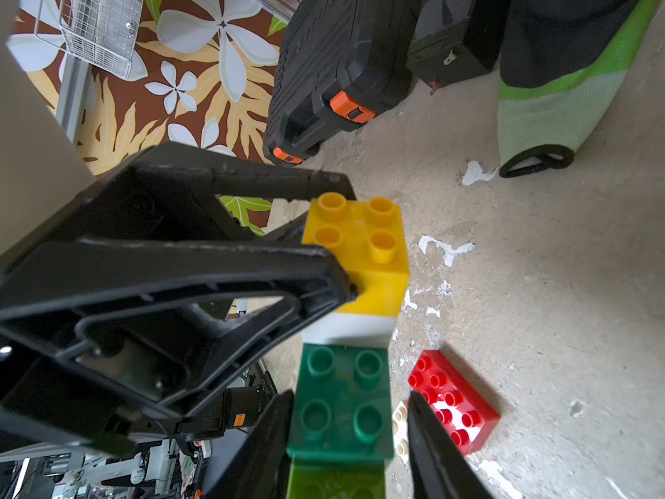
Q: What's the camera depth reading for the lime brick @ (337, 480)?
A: 8.1 centimetres
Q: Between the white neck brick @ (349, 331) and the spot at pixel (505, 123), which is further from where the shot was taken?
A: the spot at pixel (505, 123)
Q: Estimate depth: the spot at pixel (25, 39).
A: 51.8 centimetres
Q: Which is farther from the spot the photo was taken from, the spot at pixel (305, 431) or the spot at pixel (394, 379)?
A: the spot at pixel (394, 379)
